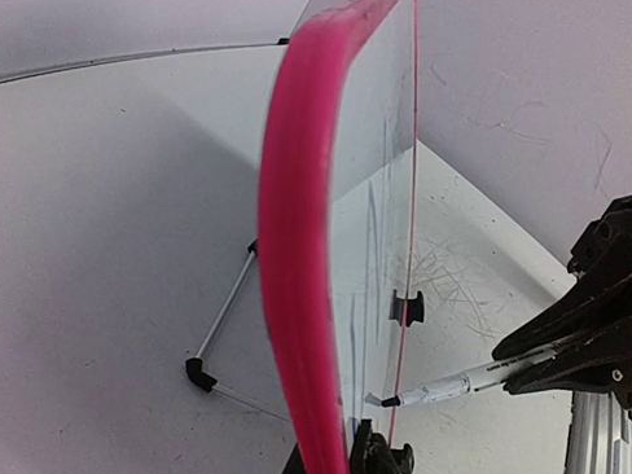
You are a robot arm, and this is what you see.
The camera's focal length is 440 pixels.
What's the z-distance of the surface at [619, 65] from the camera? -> around 56.1 centimeters
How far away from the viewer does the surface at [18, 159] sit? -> around 32.5 centimeters
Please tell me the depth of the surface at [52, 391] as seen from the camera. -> around 22.6 centimeters
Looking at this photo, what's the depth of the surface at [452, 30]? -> around 69.1 centimeters
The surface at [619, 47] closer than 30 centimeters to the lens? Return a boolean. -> false
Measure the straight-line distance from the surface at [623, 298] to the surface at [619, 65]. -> around 61.5 centimeters
